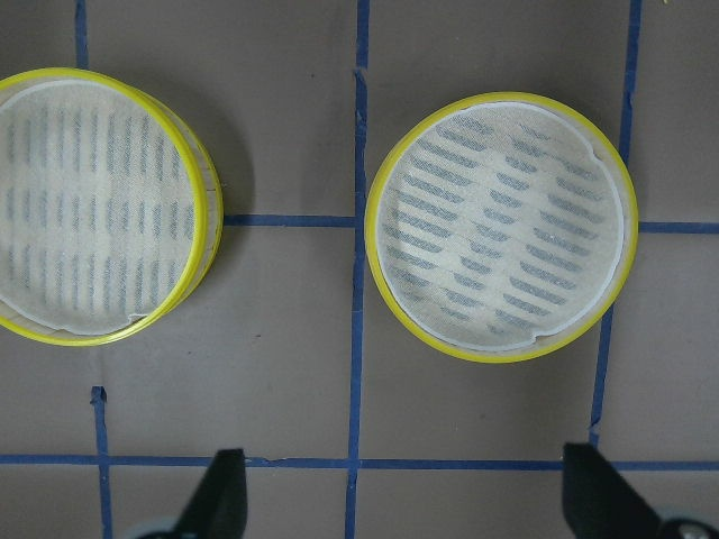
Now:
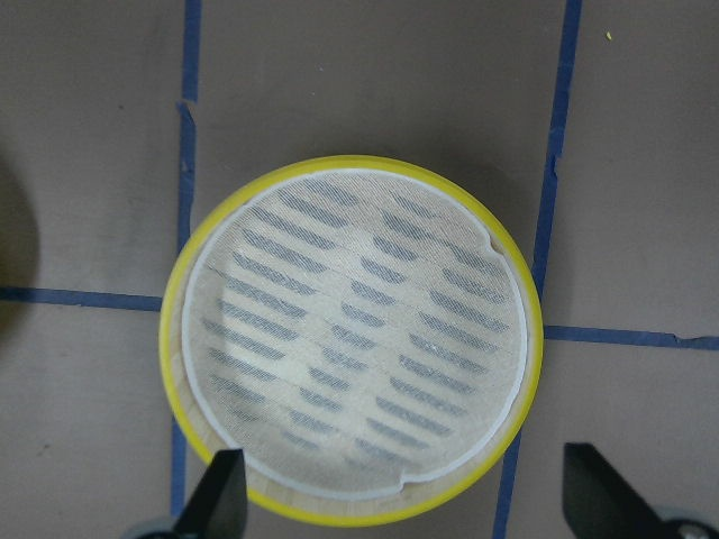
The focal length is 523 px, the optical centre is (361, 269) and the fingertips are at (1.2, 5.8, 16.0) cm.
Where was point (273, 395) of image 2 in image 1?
[435, 280]
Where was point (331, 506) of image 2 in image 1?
[486, 354]
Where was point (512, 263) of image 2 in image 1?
[614, 165]
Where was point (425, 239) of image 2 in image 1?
[543, 156]
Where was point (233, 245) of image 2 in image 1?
[405, 168]
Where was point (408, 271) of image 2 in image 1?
[531, 180]
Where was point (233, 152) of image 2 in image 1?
[394, 104]
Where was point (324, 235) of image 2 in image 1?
[469, 157]
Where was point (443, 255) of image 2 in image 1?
[556, 167]
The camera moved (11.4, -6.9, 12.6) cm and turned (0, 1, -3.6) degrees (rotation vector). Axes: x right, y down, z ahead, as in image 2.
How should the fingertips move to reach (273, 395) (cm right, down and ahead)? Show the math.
Match in image 1: (435, 280)
Lens distortion: small
Without the rotation = (435, 280) rotated by (0, -1, 3.6) degrees = (425, 284)
Parallax in x = 425 − 273 = 152 px
Pixels from centre = 425 − 361 = 64 px
Depth = (focal length × move right − pixels from centre × move ahead) / parallax = (523 × 11.4 − 64 × 12.6) / 152 = (5962.2 − 806.4) / 152 = 5155.8 / 152 = 33.9 cm
Right of the camera = (x − centre x) × depth / focal length = (273 − 361) × 33.9 / 523 = -5.7 cm
Down from the camera = (y − centre y) × depth / focal length = (395 − 269) × 33.9 / 523 = 8.2 cm
Offset = (right, down, depth) − fingertips = (-5.7, 8.2, 33.9) − (1.2, 5.8, 16.0) = (-6.9, 2.4, 17.9) cm
Between the fingers? no
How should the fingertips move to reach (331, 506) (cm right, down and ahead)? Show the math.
Match in image 1: (486, 354)
Lens distortion: small
Without the rotation = (486, 354) rotated by (0, -1, 3.6) degrees = (471, 361)
Parallax in y = 361 − 506 = -145 px
Pixels from centre = 361 − 269 = 92 px
Depth = (focal length × move down − pixels from centre × move ahead) / parallax = (523 × (-6.9) − 92 × 12.6) / (-145) = (-3608.7 − 1159.2) / (-145) = -4767.9 / (-145) = 32.9 cm
Right of the camera = (x − centre x) × depth / focal length = (331 − 361) × 32.9 / 523 = -1.9 cm
Down from the camera = (y − centre y) × depth / focal length = (506 − 269) × 32.9 / 523 = 14.9 cm
Offset = (right, down, depth) − fingertips = (-1.9, 14.9, 32.9) − (1.2, 5.8, 16.0) = (-3.1, 9.1, 16.9) cm
Between the fingers? no
